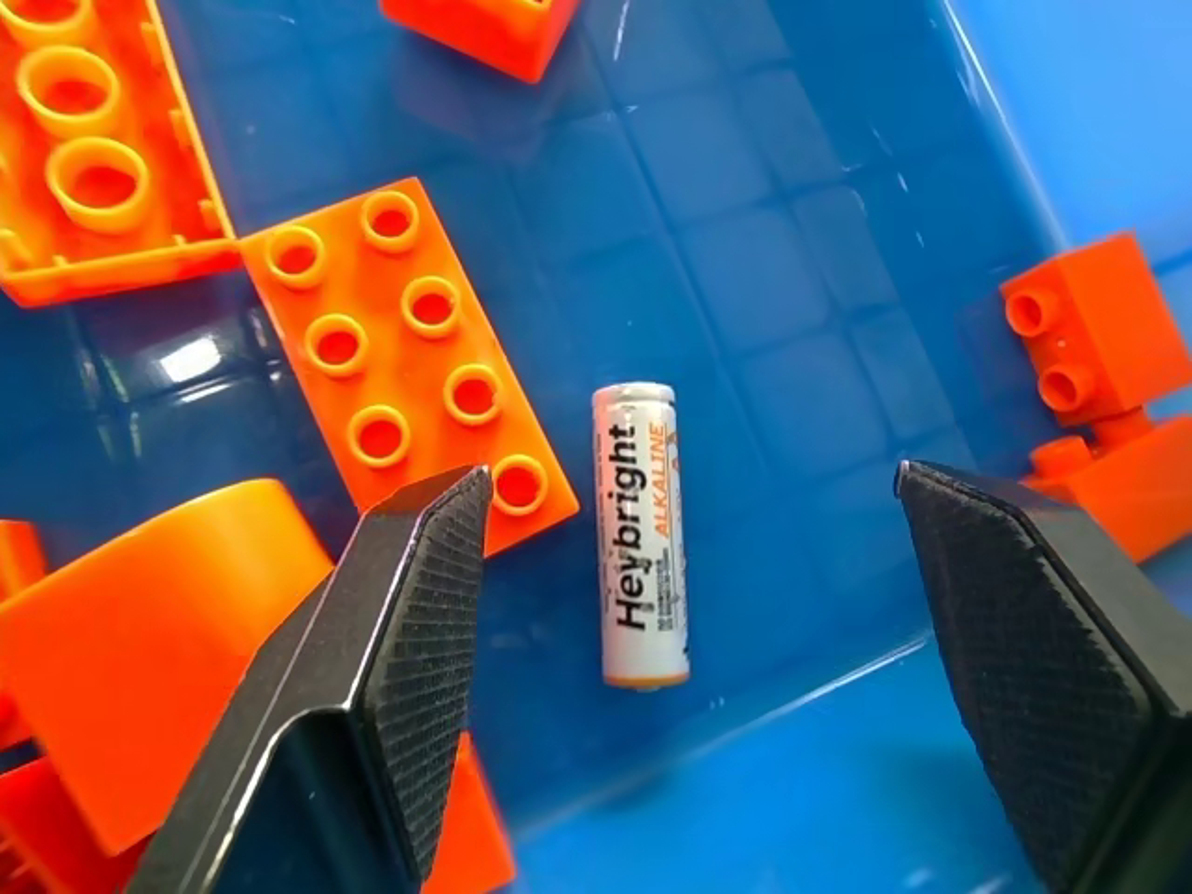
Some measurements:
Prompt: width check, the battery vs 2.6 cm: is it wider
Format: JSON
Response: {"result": false}

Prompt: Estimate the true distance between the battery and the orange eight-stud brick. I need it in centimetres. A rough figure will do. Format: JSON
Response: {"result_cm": 5}

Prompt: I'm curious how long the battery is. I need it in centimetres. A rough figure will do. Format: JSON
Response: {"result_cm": 5}

